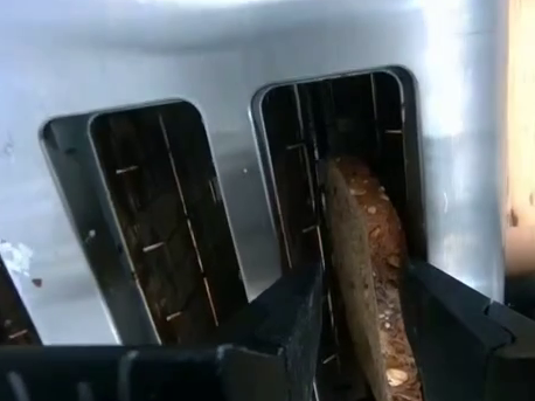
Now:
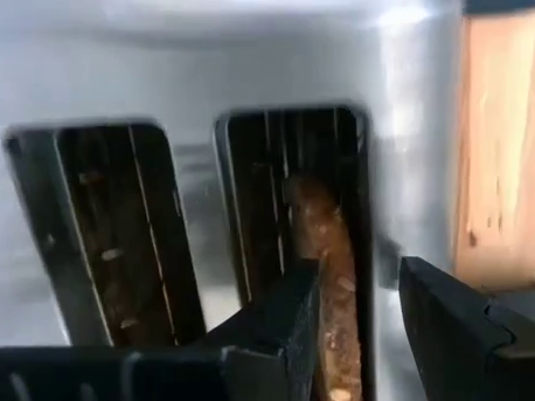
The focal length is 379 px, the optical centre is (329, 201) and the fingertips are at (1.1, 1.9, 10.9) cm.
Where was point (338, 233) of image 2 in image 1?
[386, 212]
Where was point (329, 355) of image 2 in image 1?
[384, 336]
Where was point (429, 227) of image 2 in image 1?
[482, 210]
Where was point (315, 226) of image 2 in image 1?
[363, 206]
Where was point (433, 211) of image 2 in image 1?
[485, 192]
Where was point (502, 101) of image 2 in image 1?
out of view
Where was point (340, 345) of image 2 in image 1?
[394, 325]
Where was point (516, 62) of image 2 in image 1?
out of view
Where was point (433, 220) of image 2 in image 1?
[486, 203]
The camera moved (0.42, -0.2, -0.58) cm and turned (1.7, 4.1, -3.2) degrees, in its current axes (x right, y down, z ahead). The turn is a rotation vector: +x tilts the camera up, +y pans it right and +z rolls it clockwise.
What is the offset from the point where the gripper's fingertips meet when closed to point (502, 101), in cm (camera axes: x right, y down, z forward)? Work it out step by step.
Same point in image 1: out of view, so can't triangulate
Depth by eye ≈ 26.5 cm
Right of the camera = (x − centre x) × depth / focal length = (502 − 329) × 26.5 / 379 = 12.1 cm
Down from the camera = (y − centre y) × depth / focal length = (101 − 201) × 26.5 / 379 = -7.0 cm
From the fingertips = (right, down, depth) − fingertips = (12.1, -7.0, 26.5) − (1.1, 1.9, 10.9) = (11.0, -8.9, 15.6) cm
Would the fingertips close on that exact spot? no
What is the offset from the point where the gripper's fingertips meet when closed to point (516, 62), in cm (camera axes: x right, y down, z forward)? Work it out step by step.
Same point in image 1: out of view, so can't triangulate
Depth by eye ≈ 25.8 cm
Right of the camera ≈ 12.9 cm
Down from the camera ≈ -9.6 cm
From the fingertips = (right, down, depth) − fingertips = (12.9, -9.6, 25.8) − (1.1, 1.9, 10.9) = (11.8, -11.5, 14.9) cm
Would the fingertips close on that exact spot? no
